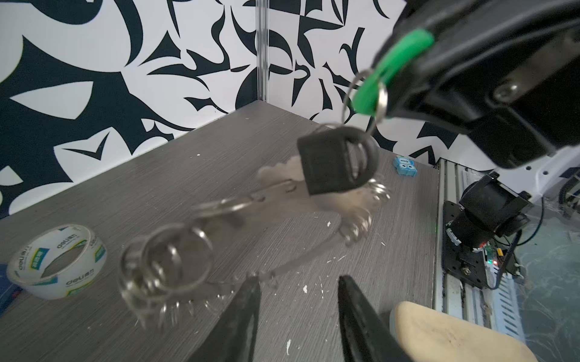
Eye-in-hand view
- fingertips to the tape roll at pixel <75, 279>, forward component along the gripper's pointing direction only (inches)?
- 5.3in
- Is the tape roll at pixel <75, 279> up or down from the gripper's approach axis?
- down
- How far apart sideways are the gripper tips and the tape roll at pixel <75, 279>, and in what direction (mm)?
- 312mm left
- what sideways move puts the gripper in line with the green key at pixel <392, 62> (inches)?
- 0.9in right
